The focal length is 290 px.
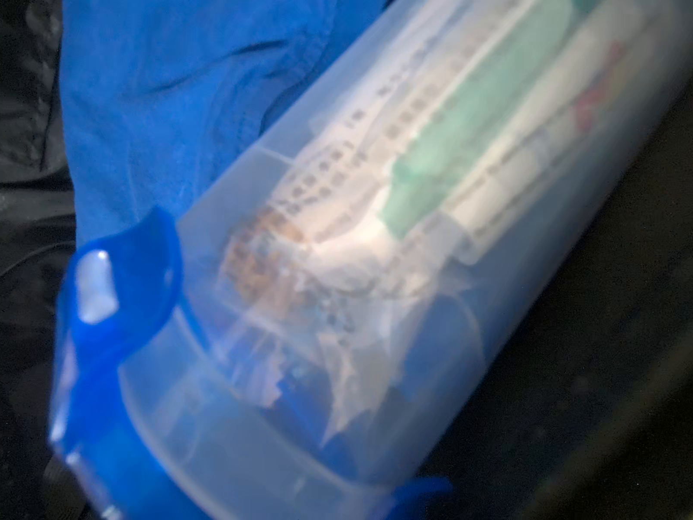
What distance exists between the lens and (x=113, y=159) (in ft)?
0.427

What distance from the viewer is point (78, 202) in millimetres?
144

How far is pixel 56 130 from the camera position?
0.681ft

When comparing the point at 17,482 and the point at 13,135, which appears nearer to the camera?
the point at 17,482

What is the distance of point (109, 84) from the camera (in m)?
0.130

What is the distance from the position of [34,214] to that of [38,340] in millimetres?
97

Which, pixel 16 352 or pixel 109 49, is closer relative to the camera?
pixel 109 49

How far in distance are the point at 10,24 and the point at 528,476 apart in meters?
0.332

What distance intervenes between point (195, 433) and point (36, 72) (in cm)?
25.9

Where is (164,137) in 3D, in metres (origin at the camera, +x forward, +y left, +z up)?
(0.117, 0.073, 0.046)

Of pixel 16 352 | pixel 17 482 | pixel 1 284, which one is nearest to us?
pixel 17 482

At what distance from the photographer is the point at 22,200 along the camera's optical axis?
20.6 cm

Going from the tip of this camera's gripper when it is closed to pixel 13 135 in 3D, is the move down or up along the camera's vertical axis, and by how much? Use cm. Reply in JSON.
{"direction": "up", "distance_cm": 13.7}

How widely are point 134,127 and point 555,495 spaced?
17.9 centimetres

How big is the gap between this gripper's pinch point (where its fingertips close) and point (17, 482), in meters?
0.138

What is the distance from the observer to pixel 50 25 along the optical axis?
192 millimetres

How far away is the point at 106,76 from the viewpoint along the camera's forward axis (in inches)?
5.12

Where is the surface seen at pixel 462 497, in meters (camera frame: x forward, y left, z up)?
(0.082, -0.034, -0.065)

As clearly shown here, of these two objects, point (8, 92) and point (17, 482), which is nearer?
point (17, 482)

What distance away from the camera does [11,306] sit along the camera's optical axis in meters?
0.179

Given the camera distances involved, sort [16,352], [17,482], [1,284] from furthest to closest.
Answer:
[1,284]
[16,352]
[17,482]

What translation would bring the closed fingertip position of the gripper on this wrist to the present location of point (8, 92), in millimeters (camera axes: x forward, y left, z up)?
(98, 216, 160)

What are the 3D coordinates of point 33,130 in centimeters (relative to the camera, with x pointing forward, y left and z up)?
(20.1, 22.0, 8.5)

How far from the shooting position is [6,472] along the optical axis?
11.1 centimetres

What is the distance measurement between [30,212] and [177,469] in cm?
24.8
